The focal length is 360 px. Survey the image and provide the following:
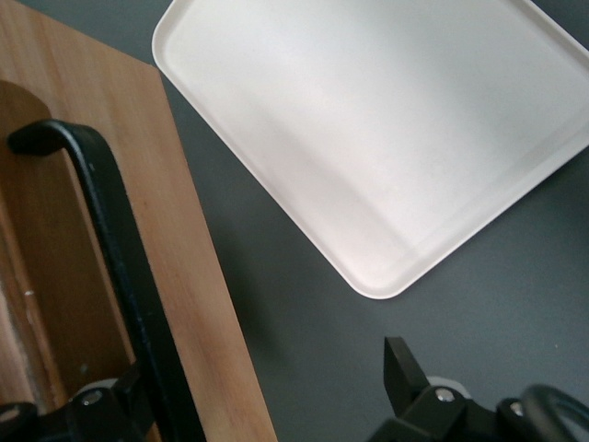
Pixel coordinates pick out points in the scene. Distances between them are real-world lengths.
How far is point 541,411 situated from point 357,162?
27.9cm

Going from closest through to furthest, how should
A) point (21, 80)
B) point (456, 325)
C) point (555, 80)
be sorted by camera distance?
point (21, 80)
point (555, 80)
point (456, 325)

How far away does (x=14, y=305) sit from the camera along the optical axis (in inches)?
4.30

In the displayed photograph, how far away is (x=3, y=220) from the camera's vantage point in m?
0.112

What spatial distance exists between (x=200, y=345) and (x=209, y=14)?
0.352 meters

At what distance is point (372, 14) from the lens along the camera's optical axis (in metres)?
0.326

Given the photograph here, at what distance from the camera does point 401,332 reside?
35.4 centimetres

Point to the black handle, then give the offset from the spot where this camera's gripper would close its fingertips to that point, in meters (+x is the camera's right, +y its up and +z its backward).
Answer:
[110,238], offset (-0.049, 0.048, 0.045)

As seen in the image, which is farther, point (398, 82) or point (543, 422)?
point (398, 82)

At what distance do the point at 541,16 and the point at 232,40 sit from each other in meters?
0.281

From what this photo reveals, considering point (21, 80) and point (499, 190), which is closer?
point (21, 80)

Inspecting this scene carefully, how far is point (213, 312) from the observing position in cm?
19.4

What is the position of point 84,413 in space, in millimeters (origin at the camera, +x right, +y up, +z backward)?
(-56, -50, -92)

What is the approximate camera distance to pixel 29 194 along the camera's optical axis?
0.396 ft

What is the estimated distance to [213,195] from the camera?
40.4 cm

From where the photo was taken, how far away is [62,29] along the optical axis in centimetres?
16.2

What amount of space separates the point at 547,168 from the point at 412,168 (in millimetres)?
108

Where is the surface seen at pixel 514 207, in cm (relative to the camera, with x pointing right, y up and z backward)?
(19.0, 1.2, -30.9)
